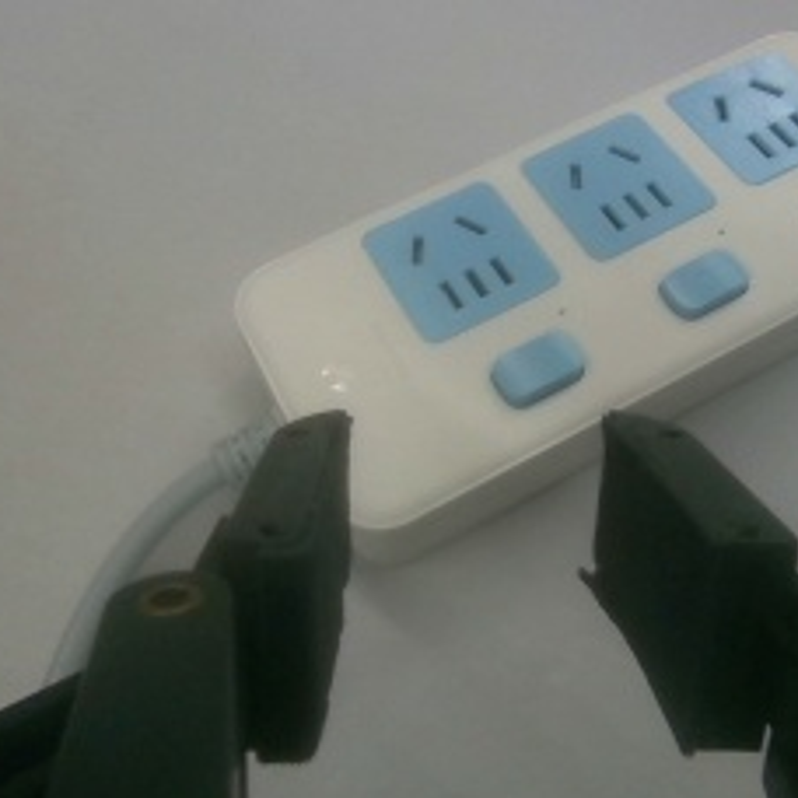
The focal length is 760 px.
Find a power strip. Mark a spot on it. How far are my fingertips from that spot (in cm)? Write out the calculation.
Where the fingertips would meet: at (467, 478), depth ~ 11.2 cm
Power strip: at (607, 271), depth ~ 16.7 cm
Ahead = object depth - fingertip depth = 16.7 - 11.2 = 5.5 cm
Right of the fingertips ~ 3.5 cm
Down from the fingertips ~ -4.1 cm
Total distance = sqrt(ahead**2 + right**2 + down**2) = sqrt(5.5**2 + 3.5**2 + (-4.1)**2) = 7.7 cm
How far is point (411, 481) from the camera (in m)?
0.15
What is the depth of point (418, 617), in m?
0.17
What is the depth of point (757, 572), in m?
0.07
